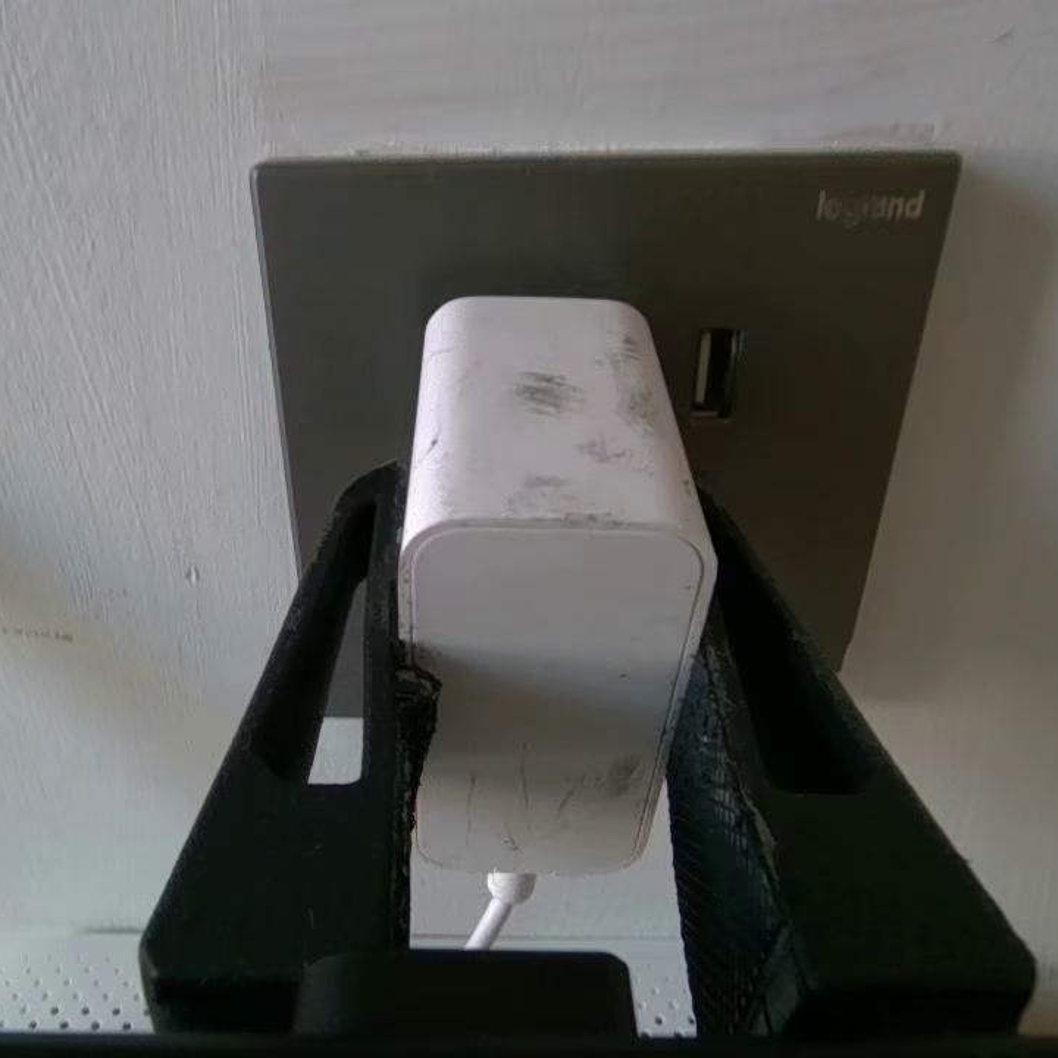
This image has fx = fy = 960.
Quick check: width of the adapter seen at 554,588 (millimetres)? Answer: 29 millimetres
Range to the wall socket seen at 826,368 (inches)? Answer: 4.8 inches
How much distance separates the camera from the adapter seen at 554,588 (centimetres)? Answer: 9.0 centimetres
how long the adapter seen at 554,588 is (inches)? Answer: 2.7 inches
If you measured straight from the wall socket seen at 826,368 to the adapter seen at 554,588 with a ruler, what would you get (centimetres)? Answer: 5.8 centimetres
